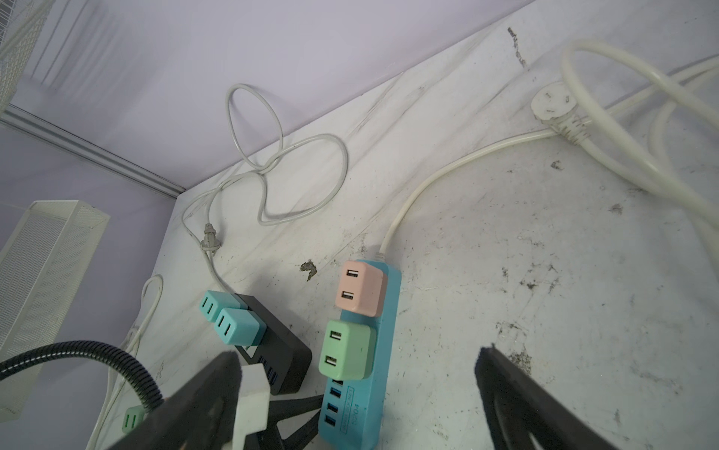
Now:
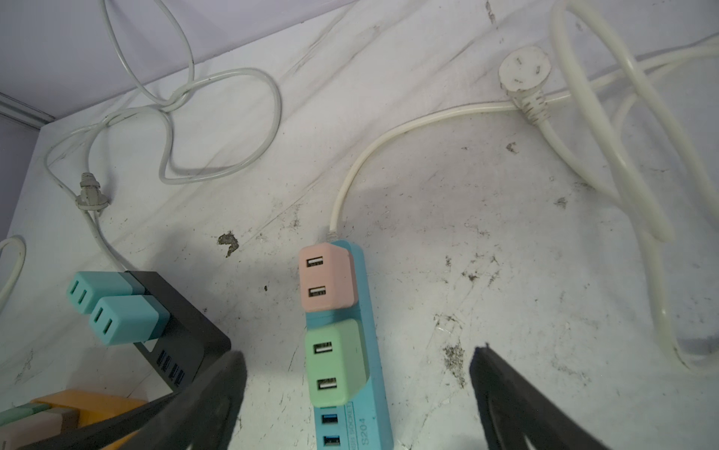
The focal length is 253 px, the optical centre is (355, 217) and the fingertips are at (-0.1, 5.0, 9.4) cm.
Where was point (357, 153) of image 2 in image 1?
[412, 187]
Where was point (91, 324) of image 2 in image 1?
[216, 329]
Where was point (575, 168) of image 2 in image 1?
[625, 176]
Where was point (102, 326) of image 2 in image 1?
[223, 330]
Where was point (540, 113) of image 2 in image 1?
[579, 134]
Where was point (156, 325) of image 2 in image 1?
[257, 333]
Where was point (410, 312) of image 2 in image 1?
[472, 321]
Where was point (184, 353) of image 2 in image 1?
[277, 358]
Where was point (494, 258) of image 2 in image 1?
[551, 266]
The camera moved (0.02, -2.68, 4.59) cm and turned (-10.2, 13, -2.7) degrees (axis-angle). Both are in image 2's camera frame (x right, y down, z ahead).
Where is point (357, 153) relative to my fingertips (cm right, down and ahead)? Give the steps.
Same point in image 1: (412, 187)
Lens distortion: small, but non-square pixels can throw off triangulation
Estimated depth ≈ 26.6 cm
Right of the camera ≈ 0.3 cm
Down from the camera ≈ -6.3 cm
From the fingertips = (right, down, depth) − fingertips = (0.3, -6.3, 26.6) − (-0.1, 5.0, 9.4) = (0.4, -11.3, 17.2) cm
If I closed now, would that point be between the fingertips? no
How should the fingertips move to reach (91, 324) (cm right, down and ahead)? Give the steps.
Same point in image 1: (216, 329)
Lens distortion: small
Corrected for the turn = (216, 329) rotated by (10.2, -13, 2.7) degrees = (137, 284)
Disparity in x = 137 − 91 = 46 px
Pixels from centre = 137 − 355 = -218 px
Depth = (focal length × move right − pixels from centre × move ahead) / disparity = (253 × 0.02 − (-218) × 4.59) / 46 = (5.06 − (-1000.62)) / 46 = 1005.68 / 46 = 21.9 cm
Right of the camera ≈ -22.8 cm
Down from the camera ≈ 8.8 cm
From the fingertips = (right, down, depth) − fingertips = (-22.8, 8.8, 21.9) − (-0.1, 5.0, 9.4) = (-22.7, 3.8, 12.5) cm
If I closed now, would that point be between the fingertips? no
